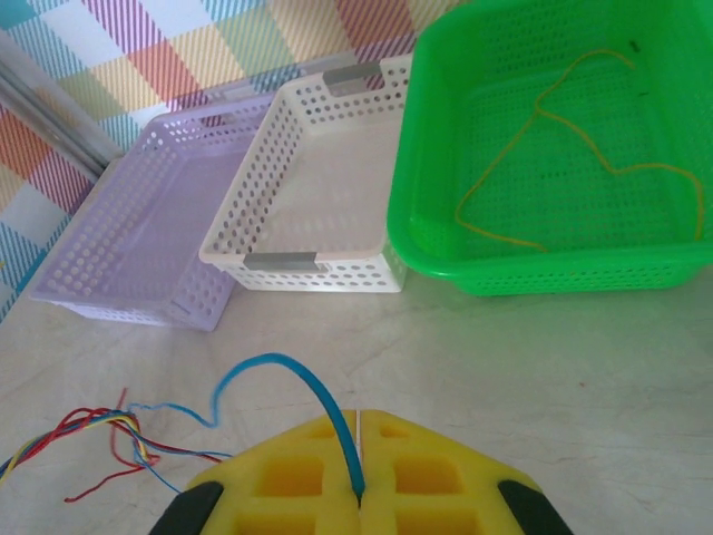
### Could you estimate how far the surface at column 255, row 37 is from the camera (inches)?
23.8 inches

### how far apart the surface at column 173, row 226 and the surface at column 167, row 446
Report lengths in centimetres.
33.0 centimetres

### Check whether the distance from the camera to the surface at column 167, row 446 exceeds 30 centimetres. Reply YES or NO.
YES

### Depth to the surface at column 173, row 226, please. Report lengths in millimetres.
647 millimetres

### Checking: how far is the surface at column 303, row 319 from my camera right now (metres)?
0.462 metres

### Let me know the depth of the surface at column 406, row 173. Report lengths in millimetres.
388 millimetres

